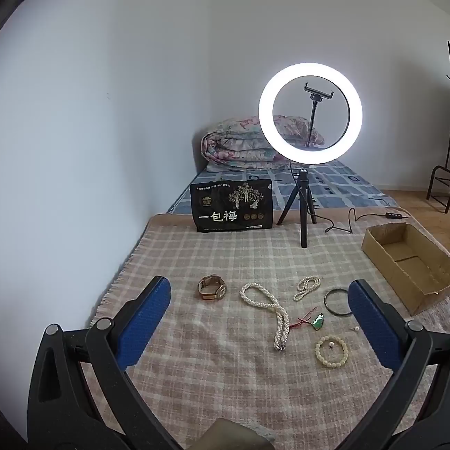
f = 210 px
Prompt: 6 centimeters of clearance, enough for the black snack bag?
Response: No

Prompt: Which is farther away in this picture, the tripod or the brown watch?
Response: The tripod

Prompt: Need to know how long the black snack bag is before moving on.
Response: Approx. 23.8 centimeters

Prompt: Find the distance between the black snack bag and the camera.
Response: Approx. 60.9 centimeters

